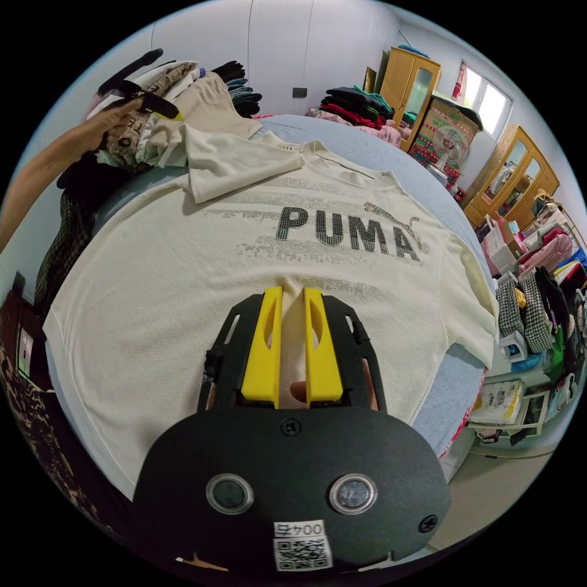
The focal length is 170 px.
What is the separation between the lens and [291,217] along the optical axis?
23.5cm

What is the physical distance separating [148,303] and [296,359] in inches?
7.81

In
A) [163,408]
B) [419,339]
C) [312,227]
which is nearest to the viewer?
[163,408]

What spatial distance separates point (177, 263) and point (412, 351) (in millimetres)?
317

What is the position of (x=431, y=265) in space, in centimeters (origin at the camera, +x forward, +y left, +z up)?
(21.9, -22.3, 5.5)

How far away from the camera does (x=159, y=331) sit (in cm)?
16.3

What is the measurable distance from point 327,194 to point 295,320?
0.231 meters

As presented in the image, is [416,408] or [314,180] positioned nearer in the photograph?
[416,408]

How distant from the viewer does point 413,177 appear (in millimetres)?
355

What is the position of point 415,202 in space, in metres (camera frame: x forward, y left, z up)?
(0.286, -0.272, 0.215)

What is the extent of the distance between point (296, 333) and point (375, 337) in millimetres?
87

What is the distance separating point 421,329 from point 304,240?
7.53 inches

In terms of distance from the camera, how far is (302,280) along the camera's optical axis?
195 millimetres

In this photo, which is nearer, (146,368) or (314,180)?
(146,368)

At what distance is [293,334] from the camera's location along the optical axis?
172 mm

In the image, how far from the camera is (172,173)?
11.50 inches

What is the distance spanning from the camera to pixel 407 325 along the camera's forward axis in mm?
179

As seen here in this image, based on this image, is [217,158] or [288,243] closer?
[288,243]

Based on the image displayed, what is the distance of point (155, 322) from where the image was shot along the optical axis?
16.6 centimetres

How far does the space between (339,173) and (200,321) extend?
0.375 metres

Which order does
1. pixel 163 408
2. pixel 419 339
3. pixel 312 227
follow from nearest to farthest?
pixel 163 408 < pixel 419 339 < pixel 312 227

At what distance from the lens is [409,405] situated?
144 millimetres

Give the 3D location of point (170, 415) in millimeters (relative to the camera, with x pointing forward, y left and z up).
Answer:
(130, 131, -125)
